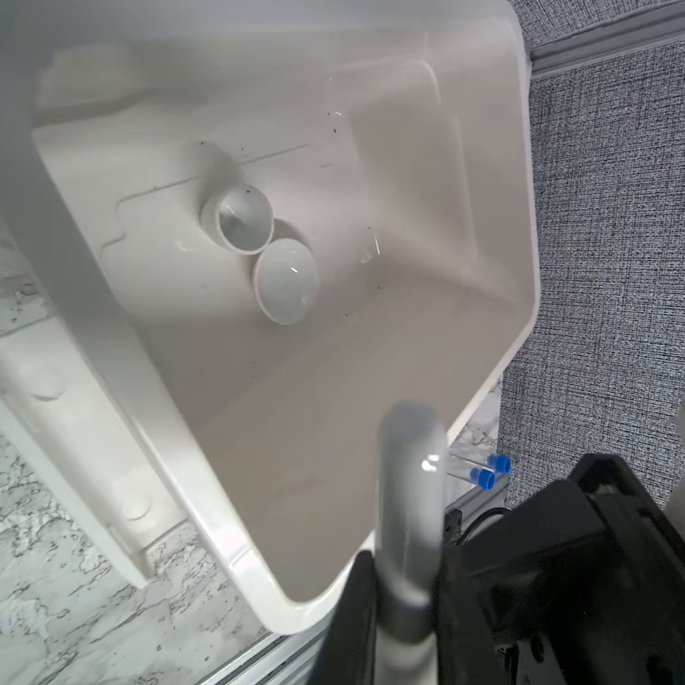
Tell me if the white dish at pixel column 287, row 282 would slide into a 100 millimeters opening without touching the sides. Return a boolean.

true

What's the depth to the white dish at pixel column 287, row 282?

roughly 361 millimeters

